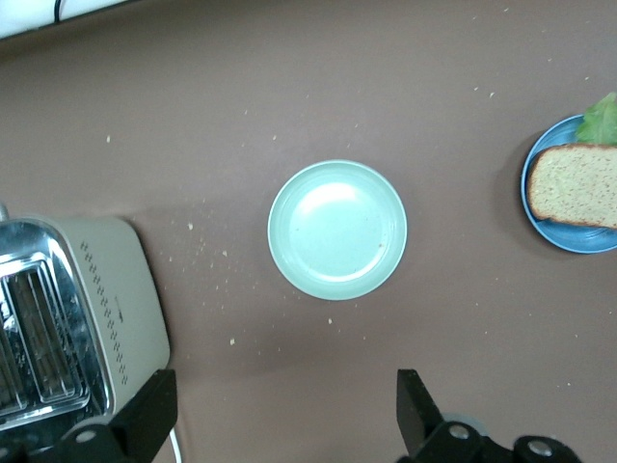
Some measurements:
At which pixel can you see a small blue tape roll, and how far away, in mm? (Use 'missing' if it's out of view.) missing
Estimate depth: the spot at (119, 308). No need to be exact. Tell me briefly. Maybe 440 mm.
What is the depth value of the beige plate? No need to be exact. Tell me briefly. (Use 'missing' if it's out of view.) missing
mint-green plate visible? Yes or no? Yes.
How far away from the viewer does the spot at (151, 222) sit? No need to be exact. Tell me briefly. The camera is 558 mm from the spot at (151, 222).
